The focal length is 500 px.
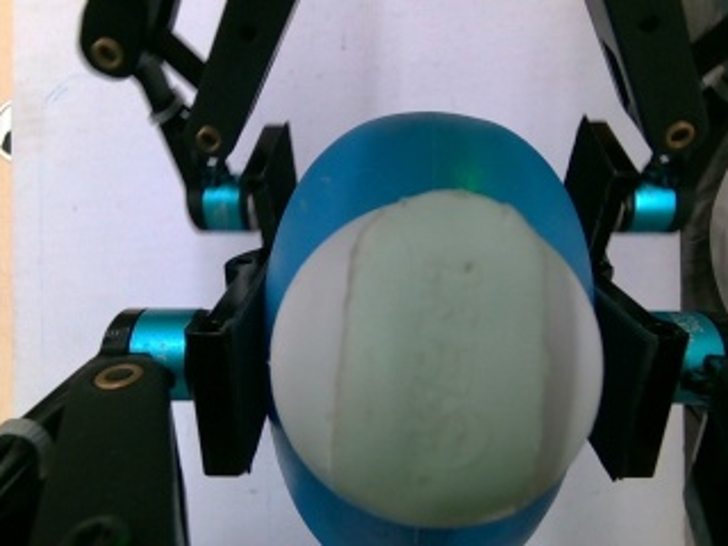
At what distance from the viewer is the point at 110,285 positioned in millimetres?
380

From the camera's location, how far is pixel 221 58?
10.2cm

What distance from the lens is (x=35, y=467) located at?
66mm

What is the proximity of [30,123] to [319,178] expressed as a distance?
412 millimetres

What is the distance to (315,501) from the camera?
0.08m

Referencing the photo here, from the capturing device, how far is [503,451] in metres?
0.06

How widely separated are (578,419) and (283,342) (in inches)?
1.62

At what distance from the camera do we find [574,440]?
0.07m

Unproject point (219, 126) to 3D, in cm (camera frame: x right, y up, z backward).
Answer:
(-3.1, 3.2, -10.7)

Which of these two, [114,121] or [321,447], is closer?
[321,447]

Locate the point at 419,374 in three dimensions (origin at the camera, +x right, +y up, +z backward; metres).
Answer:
(0.007, -0.013, -0.063)

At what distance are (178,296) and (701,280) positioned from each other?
402mm

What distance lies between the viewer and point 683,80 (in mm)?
94

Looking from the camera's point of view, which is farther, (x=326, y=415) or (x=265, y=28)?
(x=265, y=28)

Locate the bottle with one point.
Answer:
(422,146)

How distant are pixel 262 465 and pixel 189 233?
0.18m

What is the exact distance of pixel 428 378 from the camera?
6.3 centimetres
